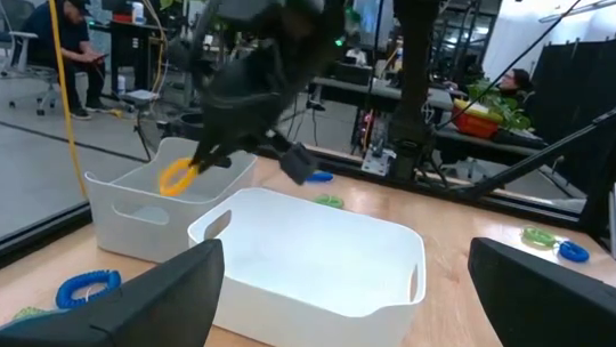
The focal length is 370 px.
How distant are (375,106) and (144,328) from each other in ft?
3.663

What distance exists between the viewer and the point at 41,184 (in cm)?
213.2

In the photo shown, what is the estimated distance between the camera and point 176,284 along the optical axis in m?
0.077

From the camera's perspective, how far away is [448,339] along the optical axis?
1.112 feet

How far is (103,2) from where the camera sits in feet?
10.883

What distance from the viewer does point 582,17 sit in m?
3.196

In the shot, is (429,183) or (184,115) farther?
(429,183)

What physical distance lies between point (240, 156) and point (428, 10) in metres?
0.340

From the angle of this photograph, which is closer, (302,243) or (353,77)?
(302,243)

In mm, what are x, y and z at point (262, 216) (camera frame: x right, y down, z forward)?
(-47, 45, 384)

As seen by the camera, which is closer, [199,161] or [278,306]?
[278,306]

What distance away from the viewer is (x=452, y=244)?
0.533 m

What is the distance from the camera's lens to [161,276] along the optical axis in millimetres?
79

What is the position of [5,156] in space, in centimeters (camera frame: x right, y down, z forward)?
(-196.9, -10.7, 238.7)

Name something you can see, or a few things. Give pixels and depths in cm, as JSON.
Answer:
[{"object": "pale tray", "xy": [128, 210], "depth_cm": 35.1}]

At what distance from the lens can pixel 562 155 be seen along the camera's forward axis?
68.4 centimetres

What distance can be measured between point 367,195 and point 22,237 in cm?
49.4

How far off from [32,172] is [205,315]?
272.4 centimetres
